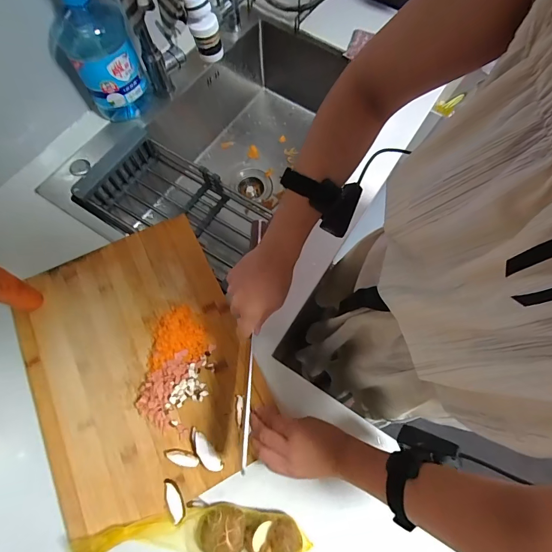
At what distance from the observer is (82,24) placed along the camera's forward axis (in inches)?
21.95

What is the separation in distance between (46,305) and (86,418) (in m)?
0.192

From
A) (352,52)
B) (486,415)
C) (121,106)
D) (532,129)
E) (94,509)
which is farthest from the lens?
(352,52)

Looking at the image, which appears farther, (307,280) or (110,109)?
(110,109)

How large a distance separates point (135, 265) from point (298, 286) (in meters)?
0.275

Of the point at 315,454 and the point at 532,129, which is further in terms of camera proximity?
the point at 315,454

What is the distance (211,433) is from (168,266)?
0.870 ft

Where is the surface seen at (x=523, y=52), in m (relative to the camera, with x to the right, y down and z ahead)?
(0.152, -0.138, 0.195)

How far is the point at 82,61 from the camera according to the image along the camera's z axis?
0.581m

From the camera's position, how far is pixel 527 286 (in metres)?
0.203

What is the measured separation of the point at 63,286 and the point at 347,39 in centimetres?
88.3

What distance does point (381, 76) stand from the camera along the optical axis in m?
0.321

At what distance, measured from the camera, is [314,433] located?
445 millimetres

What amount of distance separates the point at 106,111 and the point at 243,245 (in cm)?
38.4

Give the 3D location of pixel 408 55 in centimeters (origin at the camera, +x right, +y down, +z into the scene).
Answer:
(12.2, -20.4, 29.8)

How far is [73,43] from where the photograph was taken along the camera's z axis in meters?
0.564

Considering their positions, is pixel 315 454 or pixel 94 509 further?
pixel 94 509

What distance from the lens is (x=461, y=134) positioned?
249 millimetres

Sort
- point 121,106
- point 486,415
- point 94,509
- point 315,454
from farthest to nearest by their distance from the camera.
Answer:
1. point 121,106
2. point 94,509
3. point 315,454
4. point 486,415

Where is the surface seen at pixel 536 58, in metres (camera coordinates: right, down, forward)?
(0.150, -0.125, 0.182)

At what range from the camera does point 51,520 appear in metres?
0.563

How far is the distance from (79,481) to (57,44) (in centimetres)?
66.5

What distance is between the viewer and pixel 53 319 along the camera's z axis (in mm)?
565
